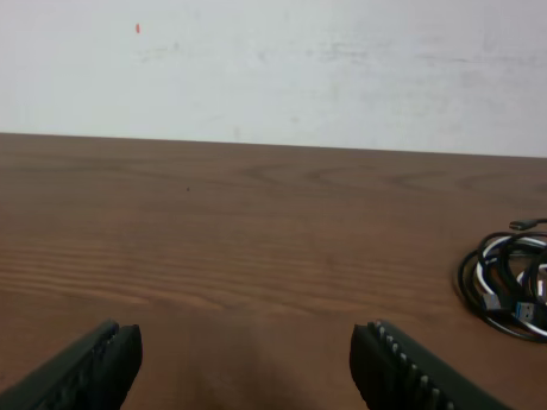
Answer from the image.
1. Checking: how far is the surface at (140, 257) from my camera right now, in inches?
The camera is 14.5 inches from the surface at (140, 257).
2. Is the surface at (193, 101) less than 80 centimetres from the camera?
Yes
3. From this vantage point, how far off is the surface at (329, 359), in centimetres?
I'd estimate 28.6 centimetres.
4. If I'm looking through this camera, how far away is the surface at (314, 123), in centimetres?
About 58.8 centimetres.
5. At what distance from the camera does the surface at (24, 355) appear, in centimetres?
Roughly 26.7 centimetres from the viewpoint.
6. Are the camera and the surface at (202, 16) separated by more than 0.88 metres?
No
